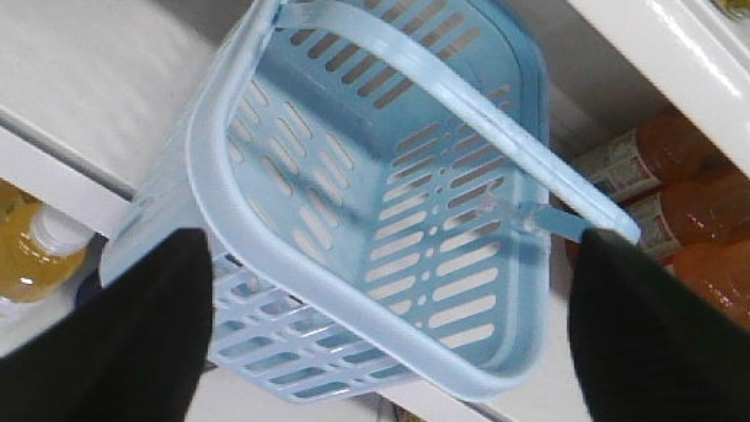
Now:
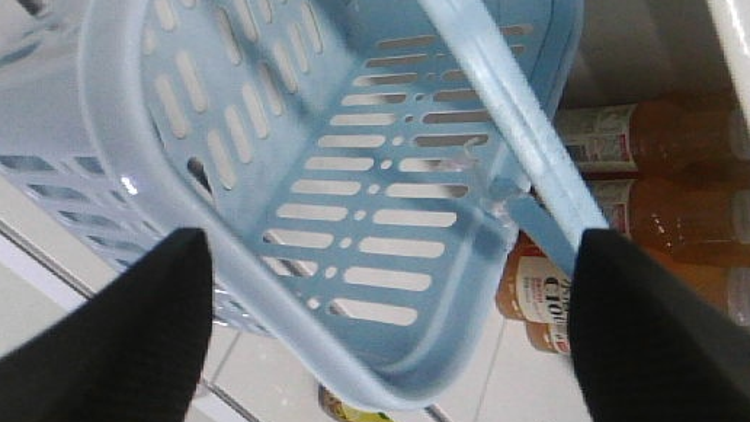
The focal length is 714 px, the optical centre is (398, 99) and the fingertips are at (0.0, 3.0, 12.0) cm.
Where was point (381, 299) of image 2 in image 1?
[463, 327]
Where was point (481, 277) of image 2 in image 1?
[533, 279]
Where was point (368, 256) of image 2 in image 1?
[442, 302]
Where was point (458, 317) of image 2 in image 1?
[526, 314]
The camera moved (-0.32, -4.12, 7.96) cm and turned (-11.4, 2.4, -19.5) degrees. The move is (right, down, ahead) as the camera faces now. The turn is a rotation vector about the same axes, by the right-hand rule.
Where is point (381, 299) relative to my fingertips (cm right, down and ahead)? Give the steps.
Match in image 1: (463, 327)
Lens distortion: small
Without the rotation = (463, 327) rotated by (11.4, -2.4, 19.5) degrees = (378, 184)
Parallax in y = 184 − 299 = -115 px
Pixels from centre = 184 − 99 = 85 px
Depth = (focal length × move down − pixels from centre × move ahead) ÷ parallax = (714 × (-4.12) − 85 × 7.96) ÷ (-115) = (-2941.68 − 676.6) ÷ (-115) = -3618.28 ÷ (-115) = 31.5 cm
Right of the camera = (x − centre x) × depth ÷ focal length = (381 − 398) × 31.5 ÷ 714 = -0.8 cm
Down from the camera = (y − centre y) × depth ÷ focal length = (299 − 99) × 31.5 ÷ 714 = 8.8 cm
Offset = (right, down, depth) − fingertips = (-0.8, 8.8, 31.5) − (0.0, 3.0, 12.0) = (-0.8, 5.8, 19.5) cm
Would closing now pinch that exact spot? no
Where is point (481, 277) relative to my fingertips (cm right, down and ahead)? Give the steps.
Match in image 1: (533, 279)
Lens distortion: small
Without the rotation = (533, 279) rotated by (11.4, -2.4, 19.5) degrees = (457, 163)
Parallax in y = 163 − 277 = -114 px
Pixels from centre = 163 − 99 = 64 px
Depth = (focal length × move down − pixels from centre × move ahead) ÷ parallax = (714 × (-4.12) − 64 × 7.96) ÷ (-114) = (-2941.68 − 509.44) ÷ (-114) = -3451.12 ÷ (-114) = 30.3 cm
Right of the camera = (x − centre x) × depth ÷ focal length = (481 − 398) × 30.3 ÷ 714 = 3.5 cm
Down from the camera = (y − centre y) × depth ÷ focal length = (277 − 99) × 30.3 ÷ 714 = 7.6 cm
Offset = (right, down, depth) − fingertips = (3.5, 7.6, 30.3) − (0.0, 3.0, 12.0) = (3.5, 4.6, 18.3) cm
Would closing now pinch that exact spot? no
